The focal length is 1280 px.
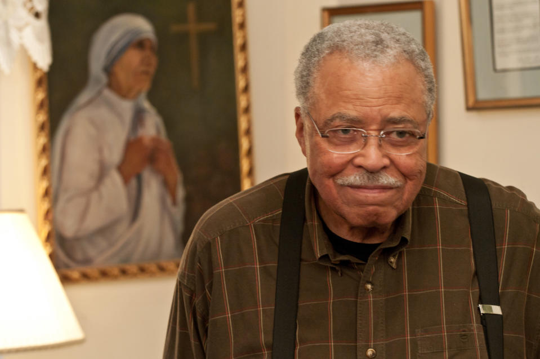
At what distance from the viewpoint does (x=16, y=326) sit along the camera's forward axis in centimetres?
357

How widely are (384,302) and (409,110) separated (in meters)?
0.41

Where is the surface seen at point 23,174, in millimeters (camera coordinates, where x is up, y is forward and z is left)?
(15, 4381, 841)

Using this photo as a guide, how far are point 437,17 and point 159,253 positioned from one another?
1261 millimetres

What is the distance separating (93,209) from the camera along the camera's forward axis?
4.41 meters

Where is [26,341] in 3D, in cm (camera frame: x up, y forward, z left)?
(-45, 355, 68)

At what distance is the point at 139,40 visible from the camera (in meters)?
4.43

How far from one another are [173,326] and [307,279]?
42cm

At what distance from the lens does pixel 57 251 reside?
14.4 ft

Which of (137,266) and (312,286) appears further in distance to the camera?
(137,266)

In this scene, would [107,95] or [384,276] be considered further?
[107,95]

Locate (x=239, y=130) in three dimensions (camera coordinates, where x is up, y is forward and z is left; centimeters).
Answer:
(17, 453, 11)

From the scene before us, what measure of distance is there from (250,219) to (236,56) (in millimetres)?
1752

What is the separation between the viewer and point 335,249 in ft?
8.87

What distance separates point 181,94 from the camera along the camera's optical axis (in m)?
4.48

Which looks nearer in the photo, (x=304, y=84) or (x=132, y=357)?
(x=304, y=84)

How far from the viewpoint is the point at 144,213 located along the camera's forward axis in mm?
4479

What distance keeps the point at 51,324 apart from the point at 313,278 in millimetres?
1214

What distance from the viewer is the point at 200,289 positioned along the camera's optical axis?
9.21ft

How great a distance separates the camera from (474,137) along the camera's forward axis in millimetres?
4169

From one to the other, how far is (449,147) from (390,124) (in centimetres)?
183
